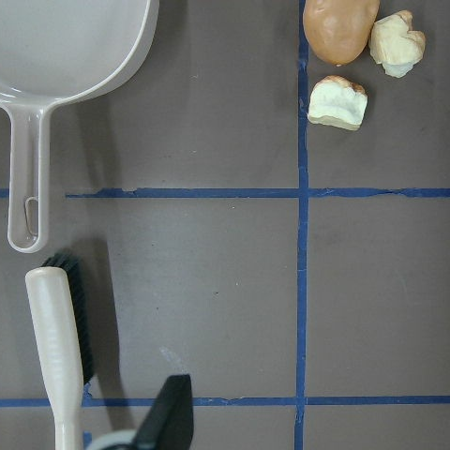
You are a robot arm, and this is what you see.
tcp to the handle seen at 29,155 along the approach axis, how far 0.235 metres
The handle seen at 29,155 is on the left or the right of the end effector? left
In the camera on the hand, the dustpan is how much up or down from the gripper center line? up 0.199 metres
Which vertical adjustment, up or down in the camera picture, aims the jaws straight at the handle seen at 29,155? up
